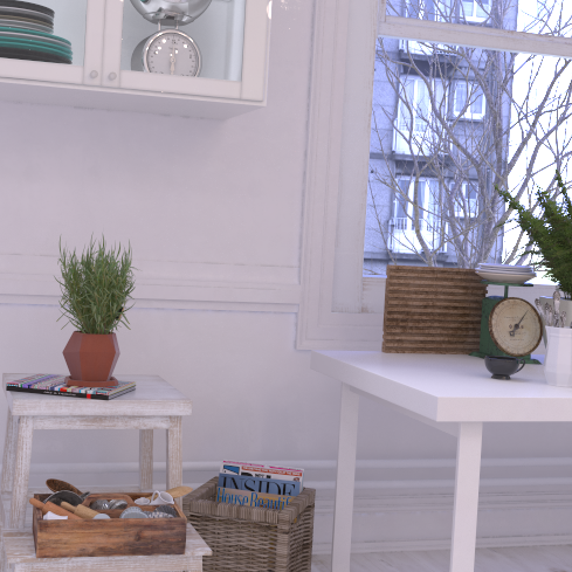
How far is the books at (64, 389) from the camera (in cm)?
239.9
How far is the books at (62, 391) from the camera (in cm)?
240.0
